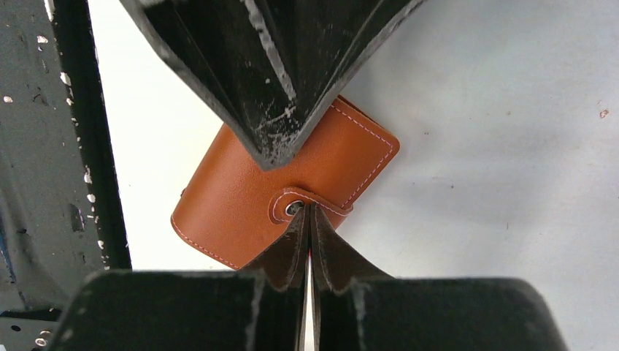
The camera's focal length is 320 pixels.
Is the gripper currently to the right of the card holder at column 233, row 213, so that it must move left? (Y/N) Answer: Y
